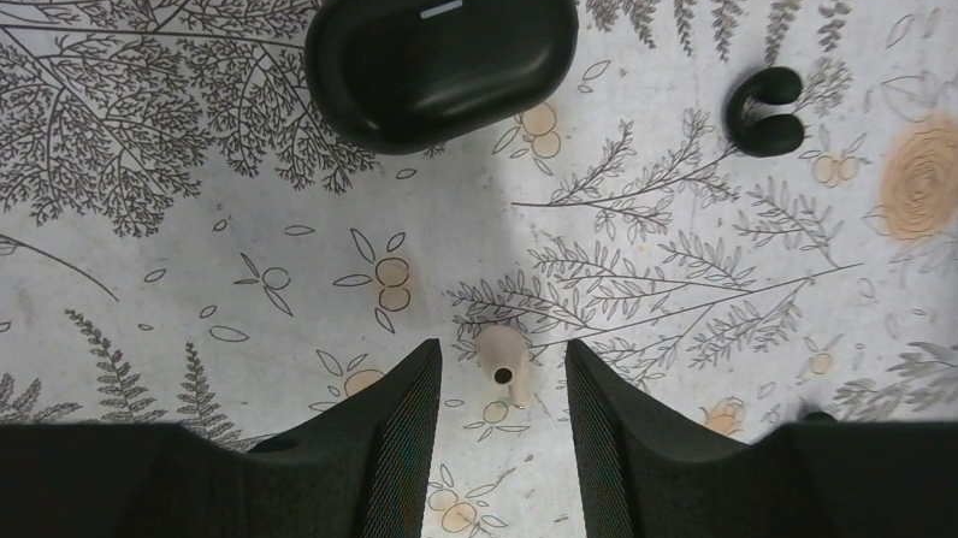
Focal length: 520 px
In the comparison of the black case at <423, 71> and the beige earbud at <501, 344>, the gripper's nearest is the beige earbud.
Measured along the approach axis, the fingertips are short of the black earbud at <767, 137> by 2.1 inches.
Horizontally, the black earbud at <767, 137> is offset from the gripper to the right.
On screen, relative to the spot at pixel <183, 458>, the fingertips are higher.
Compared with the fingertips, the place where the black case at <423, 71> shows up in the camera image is higher.
